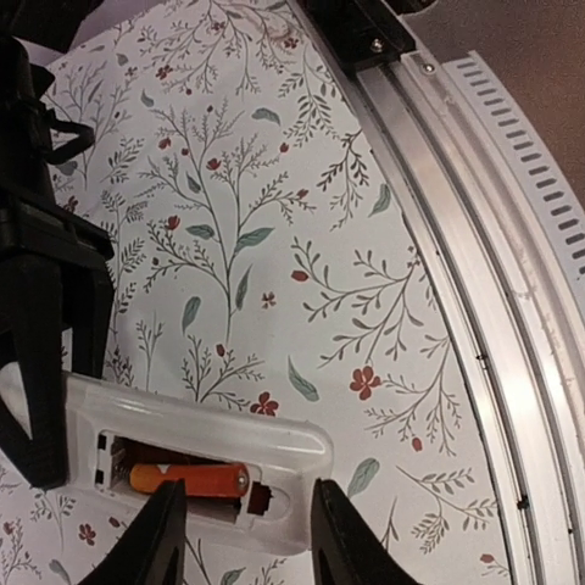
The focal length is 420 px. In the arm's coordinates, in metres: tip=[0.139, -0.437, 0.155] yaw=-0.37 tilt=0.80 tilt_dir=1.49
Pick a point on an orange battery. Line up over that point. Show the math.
Orange battery: at (206, 480)
Going straight down, the gripper lands at: (275, 485)
Gap right in the picture ≈ -0.022 m
Gap up in the picture ≈ 0.001 m
Picture right, in the arm's axes = (cos(yaw), sin(yaw)) = (cos(-0.37), sin(-0.37)) = (0.932, -0.362)
Picture up, in the arm's axes = (-sin(yaw), cos(yaw)) = (0.362, 0.932)
Move = gap right · picture right + gap up · picture up = -0.022 · (0.932, -0.362) + 0.001 · (0.362, 0.932) = (-0.020, 0.009) m
Goal = tip + move = (0.139, -0.437) + (-0.020, 0.009) = (0.119, -0.428) m
Distance to move = √((-0.020)² + 0.009²) = 0.022 m
Lined up already (within 0.02 m)? 0.022 ≥ 0.02, so no
